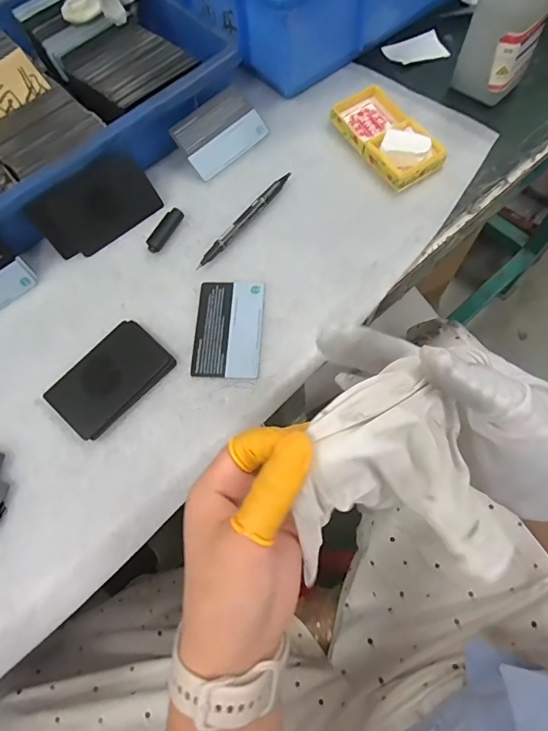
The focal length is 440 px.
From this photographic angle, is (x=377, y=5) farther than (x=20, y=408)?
Yes

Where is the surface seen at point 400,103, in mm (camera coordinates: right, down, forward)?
(124, -257, 429)

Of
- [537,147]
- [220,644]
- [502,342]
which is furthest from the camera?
[502,342]

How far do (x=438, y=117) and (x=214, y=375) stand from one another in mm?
326

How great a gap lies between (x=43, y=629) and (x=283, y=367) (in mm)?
239

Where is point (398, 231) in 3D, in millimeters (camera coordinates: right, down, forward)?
(107, -115, 373)

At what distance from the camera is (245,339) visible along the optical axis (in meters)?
0.348

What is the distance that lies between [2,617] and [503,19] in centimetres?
59.3

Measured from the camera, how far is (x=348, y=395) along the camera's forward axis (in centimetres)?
21.0

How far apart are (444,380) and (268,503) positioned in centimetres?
9.9

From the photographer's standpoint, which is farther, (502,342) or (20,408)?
(502,342)

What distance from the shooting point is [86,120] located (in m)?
0.372

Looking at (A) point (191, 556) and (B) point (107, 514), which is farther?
(B) point (107, 514)

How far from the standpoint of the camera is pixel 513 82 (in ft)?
1.359

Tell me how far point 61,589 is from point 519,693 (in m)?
0.275

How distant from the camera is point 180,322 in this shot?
358mm

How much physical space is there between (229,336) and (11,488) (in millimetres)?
193

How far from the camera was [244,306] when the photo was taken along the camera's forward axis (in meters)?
0.359

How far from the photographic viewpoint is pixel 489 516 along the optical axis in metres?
0.218

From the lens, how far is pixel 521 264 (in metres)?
1.037

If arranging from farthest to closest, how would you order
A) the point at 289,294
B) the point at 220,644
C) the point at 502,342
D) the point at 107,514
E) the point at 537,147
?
1. the point at 502,342
2. the point at 537,147
3. the point at 289,294
4. the point at 107,514
5. the point at 220,644

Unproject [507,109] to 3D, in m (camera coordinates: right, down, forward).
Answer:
(0.227, -0.249, 0.425)

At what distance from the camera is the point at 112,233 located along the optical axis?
390 millimetres
